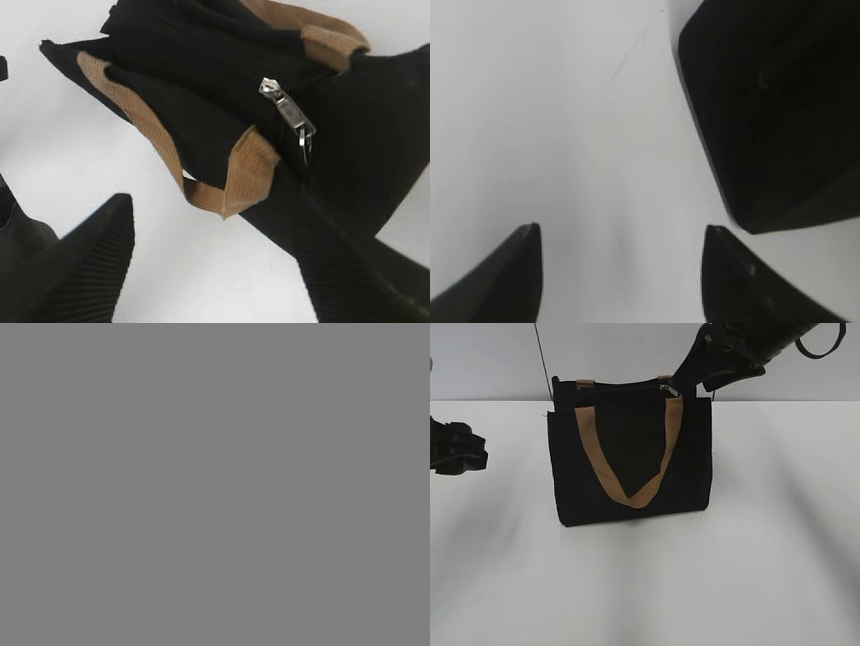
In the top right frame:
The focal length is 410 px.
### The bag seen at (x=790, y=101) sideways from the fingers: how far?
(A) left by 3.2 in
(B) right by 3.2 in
B

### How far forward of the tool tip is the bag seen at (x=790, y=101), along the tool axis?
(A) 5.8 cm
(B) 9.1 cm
B

